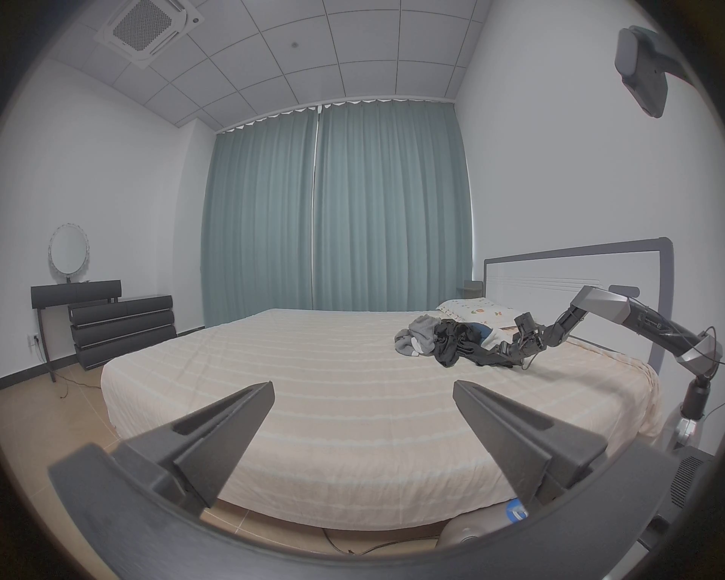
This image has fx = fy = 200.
How far away does the spot at pixel 252,327 sit from the point where this was shot? Give it in inches. 42.4
The spot at pixel 508,351 or the spot at pixel 268,421: which one is nearer the camera? spot at pixel 268,421
what's the gap in depth from the spot at pixel 323,438 to the spot at pixel 420,223
Give it in inches. 62.7
Estimate the distance from the camera to the spot at pixel 409,212. Give it in inches. 75.4
Estimate the camera's range to the spot at pixel 202,187. Give it in inches. 80.0
What's the spatial distance between the spot at pixel 409,212 and the spot at pixel 323,438? Give it in inches. 79.4
Tell me how far it is between the spot at pixel 508,351 and the spot at pixel 268,421. Give it in inches. 27.6
